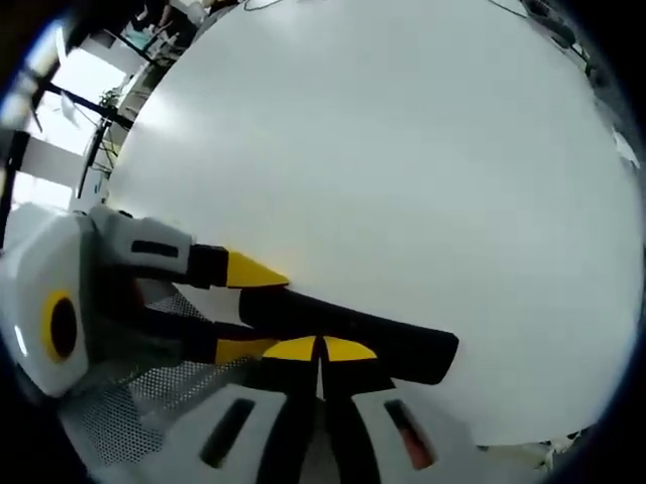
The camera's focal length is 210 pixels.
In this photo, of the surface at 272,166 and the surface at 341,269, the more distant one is the surface at 272,166.
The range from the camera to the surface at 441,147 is 13cm.
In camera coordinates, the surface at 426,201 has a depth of 13cm.
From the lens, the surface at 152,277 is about 9cm away.
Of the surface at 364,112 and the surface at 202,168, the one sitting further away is the surface at 202,168.
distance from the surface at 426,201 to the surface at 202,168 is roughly 22cm
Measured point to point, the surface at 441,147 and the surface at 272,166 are 14cm apart.
